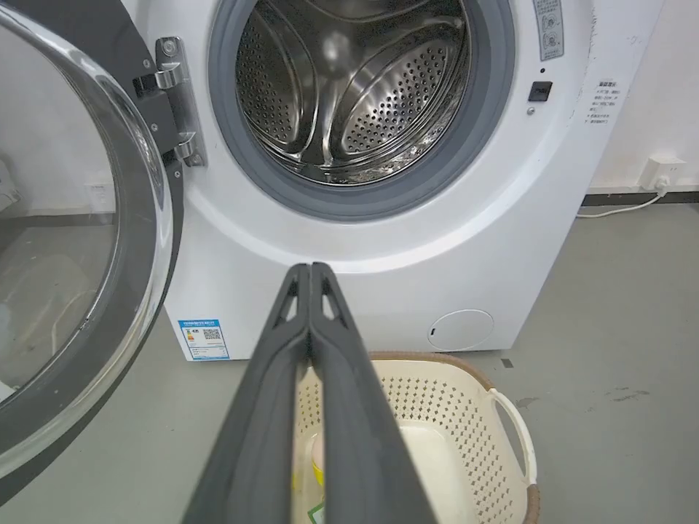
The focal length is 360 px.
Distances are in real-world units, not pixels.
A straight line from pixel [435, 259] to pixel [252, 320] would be thirty-one centimetres long.
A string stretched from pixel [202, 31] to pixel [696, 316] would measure one hundred seven centimetres.
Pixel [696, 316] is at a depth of eighty centimetres.
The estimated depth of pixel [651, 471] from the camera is fifty-five centimetres.
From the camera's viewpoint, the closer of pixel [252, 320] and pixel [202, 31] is pixel [202, 31].
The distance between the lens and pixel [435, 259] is fifty-three centimetres.
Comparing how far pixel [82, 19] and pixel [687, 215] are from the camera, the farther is pixel [687, 215].
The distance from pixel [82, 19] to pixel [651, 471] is eighty-eight centimetres.
